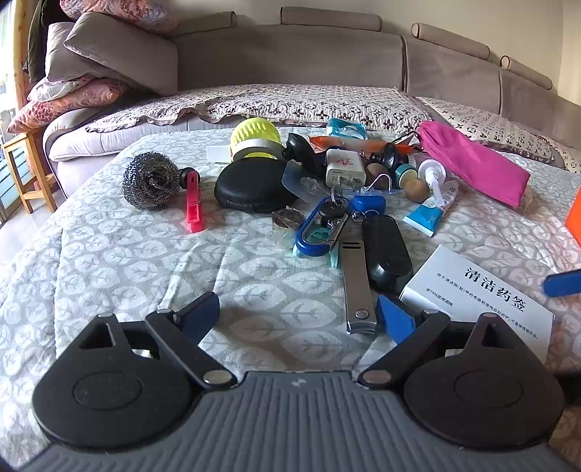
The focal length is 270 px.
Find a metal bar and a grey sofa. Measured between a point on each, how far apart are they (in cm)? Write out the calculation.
Metal bar: at (358, 286), depth ≈ 14.4 cm
Grey sofa: at (290, 61), depth ≈ 116.9 cm
Offset in the image plane ≈ 89.9 cm
Depth offset = 116.9 − 14.4 = 102.5 cm
Total distance = √(offset in the image plane² + depth offset²) = √(89.9² + 102.5²) = 136.3 cm
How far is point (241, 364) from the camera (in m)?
0.11
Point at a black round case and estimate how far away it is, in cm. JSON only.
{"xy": [254, 185], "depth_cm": 19.9}
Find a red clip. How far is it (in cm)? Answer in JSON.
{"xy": [193, 203], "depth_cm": 19.6}
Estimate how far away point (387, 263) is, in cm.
14.9
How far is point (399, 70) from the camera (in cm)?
117.1
